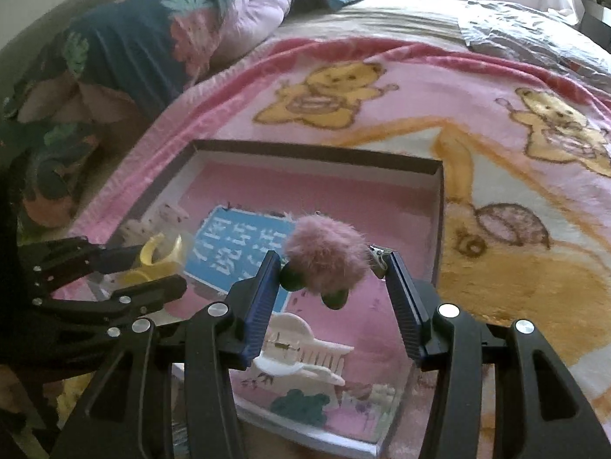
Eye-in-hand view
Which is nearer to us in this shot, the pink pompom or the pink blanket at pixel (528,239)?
The pink pompom.

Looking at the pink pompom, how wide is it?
3.7 cm.

